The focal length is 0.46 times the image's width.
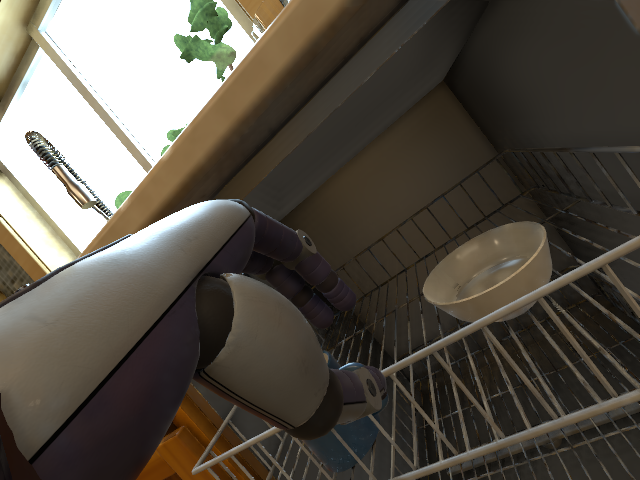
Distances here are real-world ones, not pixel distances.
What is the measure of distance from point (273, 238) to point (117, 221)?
0.224 meters

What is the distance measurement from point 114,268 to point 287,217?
84.9 cm

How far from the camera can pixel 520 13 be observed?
0.313m

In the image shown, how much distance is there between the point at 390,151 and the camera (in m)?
0.792

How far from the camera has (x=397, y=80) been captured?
0.356m

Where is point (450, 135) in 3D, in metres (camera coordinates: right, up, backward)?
(0.316, 0.253, -0.749)

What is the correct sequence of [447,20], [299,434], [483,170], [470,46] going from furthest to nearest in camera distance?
[483,170] → [470,46] → [447,20] → [299,434]

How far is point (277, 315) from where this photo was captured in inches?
3.39

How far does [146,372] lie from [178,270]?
25 millimetres

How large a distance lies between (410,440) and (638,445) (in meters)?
0.417

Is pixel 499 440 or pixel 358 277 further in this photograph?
pixel 358 277

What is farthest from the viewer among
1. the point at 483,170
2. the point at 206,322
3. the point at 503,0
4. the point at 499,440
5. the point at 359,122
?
the point at 483,170

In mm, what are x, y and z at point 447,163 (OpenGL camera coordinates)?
(317, 190, -767)

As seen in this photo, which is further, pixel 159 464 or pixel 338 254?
pixel 338 254

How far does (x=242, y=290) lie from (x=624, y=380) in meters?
0.857

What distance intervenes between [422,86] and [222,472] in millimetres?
686

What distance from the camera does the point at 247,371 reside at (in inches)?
3.15

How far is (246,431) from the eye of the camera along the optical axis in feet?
1.426

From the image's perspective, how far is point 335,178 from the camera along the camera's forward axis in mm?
845

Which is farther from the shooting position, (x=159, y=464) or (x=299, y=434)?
(x=159, y=464)

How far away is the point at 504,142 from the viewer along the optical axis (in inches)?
25.27

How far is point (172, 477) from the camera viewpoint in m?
0.446

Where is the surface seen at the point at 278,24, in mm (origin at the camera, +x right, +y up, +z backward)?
(-29, 150, -215)
